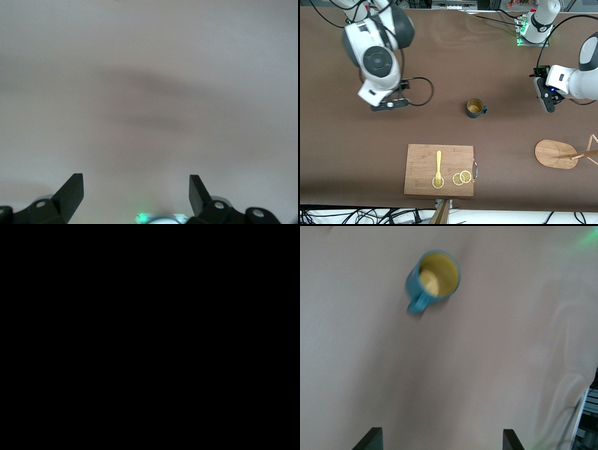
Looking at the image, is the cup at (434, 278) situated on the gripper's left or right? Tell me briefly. The cup at (434, 278) is positioned to the gripper's left.
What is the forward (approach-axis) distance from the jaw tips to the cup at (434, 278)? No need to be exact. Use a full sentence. In the gripper's forward direction, the gap from the tips to the cup at (434, 278) measures 29 centimeters.
